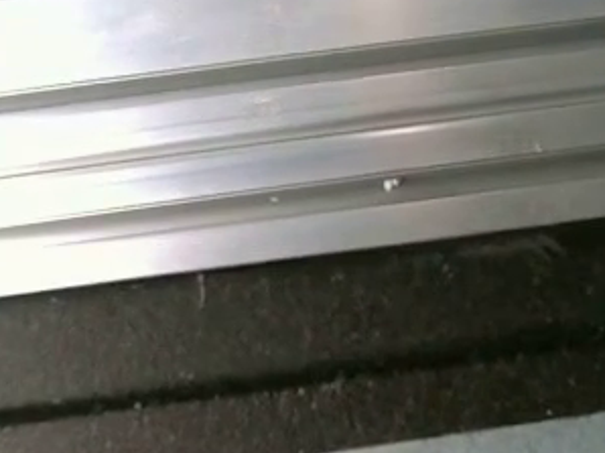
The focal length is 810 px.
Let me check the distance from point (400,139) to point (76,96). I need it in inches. 3.8 inches.
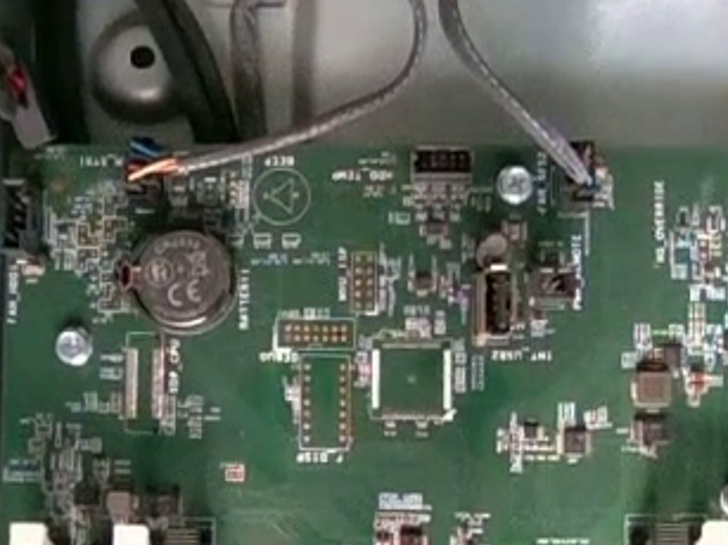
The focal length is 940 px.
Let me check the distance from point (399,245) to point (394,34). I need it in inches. 2.2 inches.
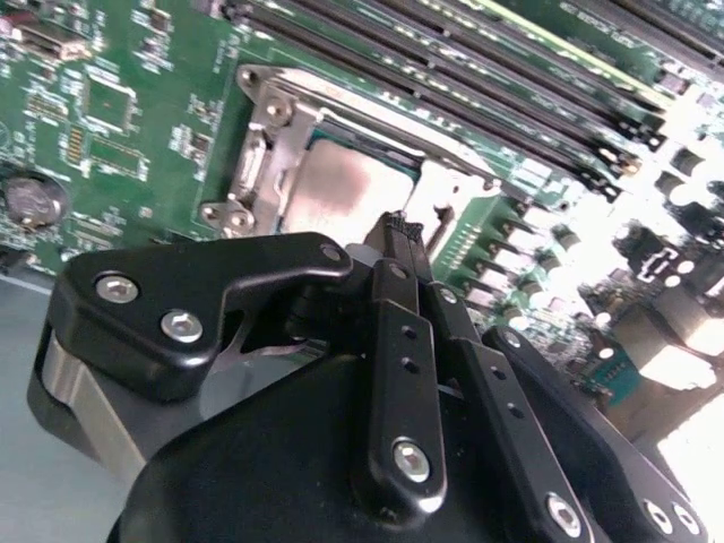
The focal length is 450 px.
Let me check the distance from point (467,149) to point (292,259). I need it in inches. 3.5 inches.
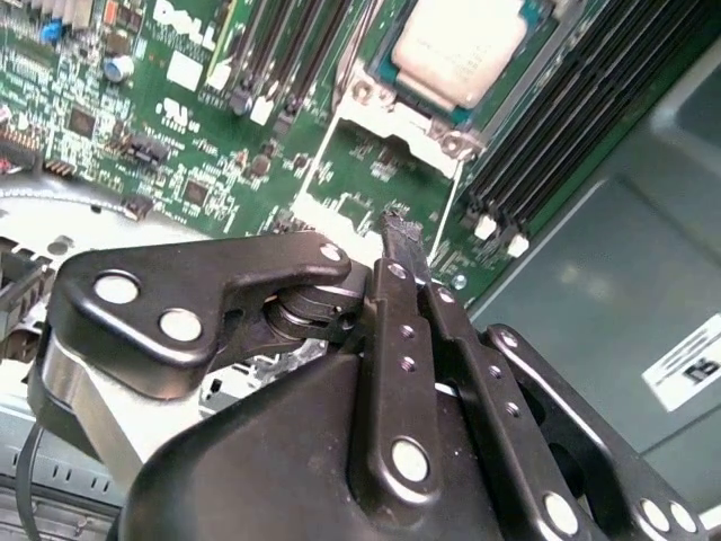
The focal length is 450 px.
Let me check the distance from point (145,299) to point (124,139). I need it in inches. 6.8 inches.
